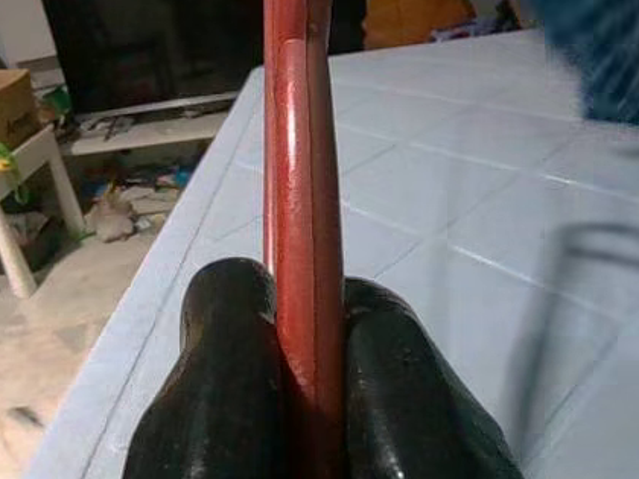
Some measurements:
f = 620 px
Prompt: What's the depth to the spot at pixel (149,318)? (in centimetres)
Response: 31.4 cm.

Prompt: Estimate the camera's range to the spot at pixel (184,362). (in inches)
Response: 2.8 in.

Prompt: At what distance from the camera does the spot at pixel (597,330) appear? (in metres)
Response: 0.275 m.

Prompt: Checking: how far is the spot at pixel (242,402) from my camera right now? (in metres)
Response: 0.060 m.

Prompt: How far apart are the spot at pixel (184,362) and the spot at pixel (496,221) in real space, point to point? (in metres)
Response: 0.328 m.

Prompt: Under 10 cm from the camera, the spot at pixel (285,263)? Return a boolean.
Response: True

